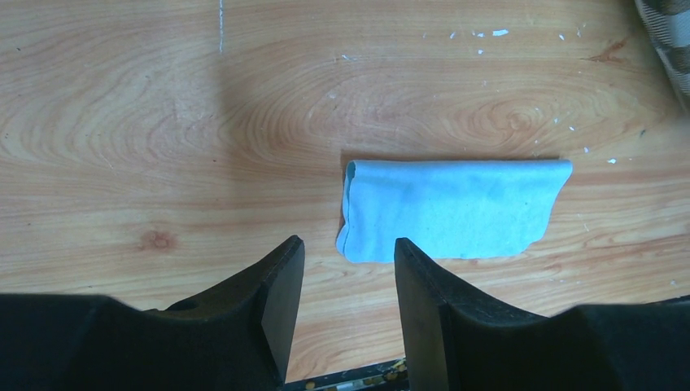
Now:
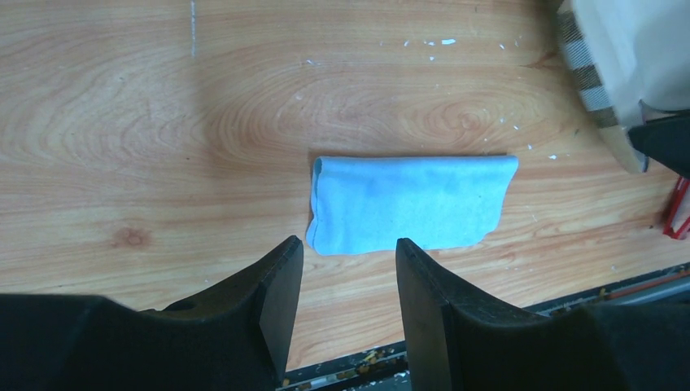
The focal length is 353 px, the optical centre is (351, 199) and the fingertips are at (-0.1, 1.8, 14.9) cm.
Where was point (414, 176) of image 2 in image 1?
[455, 181]
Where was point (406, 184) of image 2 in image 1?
[446, 190]
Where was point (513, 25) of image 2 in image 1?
[576, 12]
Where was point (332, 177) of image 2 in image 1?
[366, 182]
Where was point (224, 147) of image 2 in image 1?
[253, 148]
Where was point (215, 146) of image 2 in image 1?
[242, 147]
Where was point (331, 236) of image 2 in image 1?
[362, 243]
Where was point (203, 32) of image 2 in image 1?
[231, 26]
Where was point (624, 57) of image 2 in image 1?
out of view
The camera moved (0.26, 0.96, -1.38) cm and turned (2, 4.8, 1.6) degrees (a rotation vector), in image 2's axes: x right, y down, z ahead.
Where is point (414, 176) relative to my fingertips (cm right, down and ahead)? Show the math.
Match in image 1: (455, 181)
Lens distortion: small
Corrected for the turn = (455, 181) rotated by (-2, -4.8, -1.6) degrees = (423, 191)
Disparity in y = 191 − 176 = 15 px
Pixels from centre = 191 − 199 = -8 px
Depth = (focal length × move down − pixels from centre × move ahead) ÷ disparity = (353 × 0.96 − (-8) × (-1.38)) ÷ 15 = (338.88 − 11.04) ÷ 15 = 327.84 ÷ 15 = 21.9 cm
Right of the camera = (x − centre x) × depth ÷ focal length = (414 − 351) × 21.9 ÷ 353 = 3.9 cm
Down from the camera = (y − centre y) × depth ÷ focal length = (176 − 199) × 21.9 ÷ 353 = -1.4 cm
Offset = (right, down, depth) − fingertips = (3.9, -1.4, 21.9) − (-0.1, 1.8, 14.9) = (4.0, -3.2, 7.0) cm
Would closing now pinch that exact spot? no
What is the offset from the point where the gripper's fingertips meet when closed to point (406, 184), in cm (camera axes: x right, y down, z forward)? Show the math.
Match in image 1: (446, 190)
Lens distortion: small
Corrected for the turn = (446, 190) rotated by (-2, -4.8, -1.6) degrees = (415, 200)
Disparity in y = 200 − 184 = 16 px
Pixels from centre = 200 − 199 = 1 px
Depth = (focal length × move down − pixels from centre × move ahead) ÷ disparity = (353 × 0.96 − 1 × (-1.38)) ÷ 16 = (338.88 − (-1.38)) ÷ 16 = 340.26 ÷ 16 = 21.3 cm
Right of the camera = (x − centre x) × depth ÷ focal length = (406 − 351) × 21.3 ÷ 353 = 3.3 cm
Down from the camera = (y − centre y) × depth ÷ focal length = (184 − 199) × 21.3 ÷ 353 = -0.9 cm
Offset = (right, down, depth) − fingertips = (3.3, -0.9, 21.3) − (-0.1, 1.8, 14.9) = (3.4, -2.7, 6.4) cm
Would closing now pinch that exact spot? no
